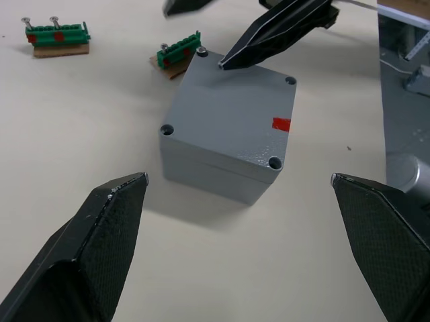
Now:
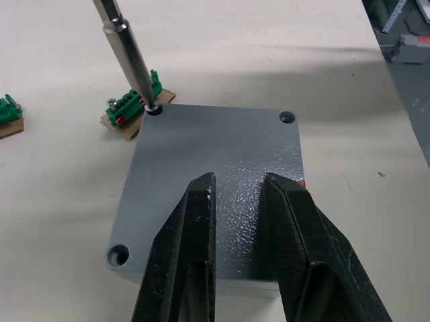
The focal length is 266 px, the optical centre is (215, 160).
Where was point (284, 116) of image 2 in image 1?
[289, 80]
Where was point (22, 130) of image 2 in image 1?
[88, 53]
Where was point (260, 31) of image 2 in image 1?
hidden
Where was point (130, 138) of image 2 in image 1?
[170, 78]
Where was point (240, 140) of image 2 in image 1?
[254, 85]
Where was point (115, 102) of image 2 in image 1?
[166, 47]
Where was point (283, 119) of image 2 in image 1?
[287, 82]
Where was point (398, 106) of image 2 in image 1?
[377, 106]
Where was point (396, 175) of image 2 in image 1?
[359, 151]
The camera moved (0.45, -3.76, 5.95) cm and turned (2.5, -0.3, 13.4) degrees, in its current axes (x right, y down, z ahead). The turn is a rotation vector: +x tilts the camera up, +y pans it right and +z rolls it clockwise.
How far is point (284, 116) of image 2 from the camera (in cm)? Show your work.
Match in image 1: (289, 80)
Lens distortion: small
Without the rotation = (289, 80) rotated by (-2.5, 0.3, -13.4) degrees = (271, 77)
Shift in y = 77 − 116 = -39 px
Pixels from centre = 77 − 160 = -83 px
Depth = (focal length × move down − pixels from centre × move ahead) ÷ shift = (266 × (-3.76) − (-83) × 5.95) ÷ (-39) = (-1000.16 − (-493.85)) ÷ (-39) = -506.31 ÷ (-39) = 13.0 cm
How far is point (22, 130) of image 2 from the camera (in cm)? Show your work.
Match in image 1: (88, 53)
Lens distortion: too large to triangulate
Estimated depth ≈ 19.0 cm
